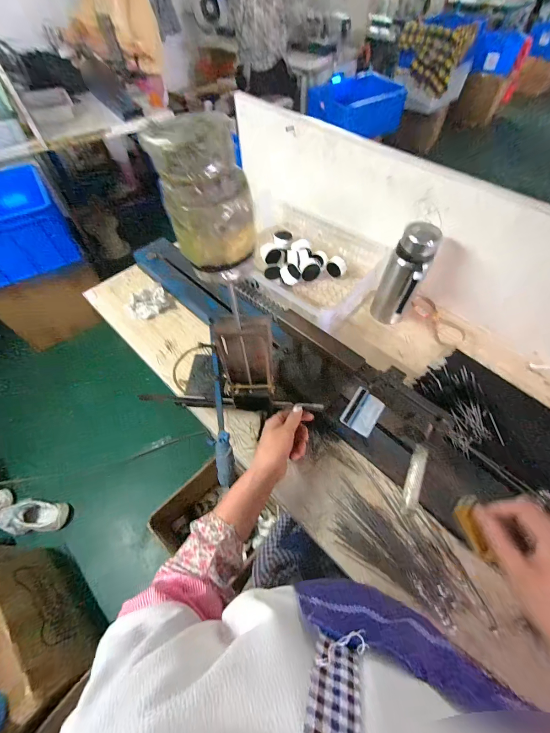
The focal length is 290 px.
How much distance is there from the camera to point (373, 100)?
1847mm

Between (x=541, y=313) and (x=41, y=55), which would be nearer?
(x=541, y=313)

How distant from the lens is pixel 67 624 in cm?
85.1

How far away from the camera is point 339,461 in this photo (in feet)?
1.715

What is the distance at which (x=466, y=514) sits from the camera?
306mm

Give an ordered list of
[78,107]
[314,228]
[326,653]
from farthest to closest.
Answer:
[78,107]
[314,228]
[326,653]

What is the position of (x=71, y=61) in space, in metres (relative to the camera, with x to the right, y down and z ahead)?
(-1.057, -1.585, 1.500)

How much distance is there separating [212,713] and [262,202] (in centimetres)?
96.1

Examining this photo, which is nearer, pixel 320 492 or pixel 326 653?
pixel 326 653

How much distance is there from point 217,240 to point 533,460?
2.072ft

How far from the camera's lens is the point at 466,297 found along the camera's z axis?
2.185 feet

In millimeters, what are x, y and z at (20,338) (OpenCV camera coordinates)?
(-1177, -130, 1337)

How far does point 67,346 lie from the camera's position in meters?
1.465

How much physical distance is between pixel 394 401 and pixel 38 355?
5.380 ft

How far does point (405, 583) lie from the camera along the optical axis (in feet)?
1.389

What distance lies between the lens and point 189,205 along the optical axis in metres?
0.197

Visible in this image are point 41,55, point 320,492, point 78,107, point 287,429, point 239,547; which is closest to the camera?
point 239,547

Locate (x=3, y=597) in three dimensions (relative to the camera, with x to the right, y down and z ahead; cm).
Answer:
(-71.0, 60.5, 75.4)

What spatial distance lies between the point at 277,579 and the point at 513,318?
27.81 inches

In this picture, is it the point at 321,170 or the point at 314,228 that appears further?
the point at 314,228

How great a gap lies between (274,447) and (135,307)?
1.660 feet

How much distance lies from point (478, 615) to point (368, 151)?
82.3 cm

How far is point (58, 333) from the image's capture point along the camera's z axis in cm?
142.8
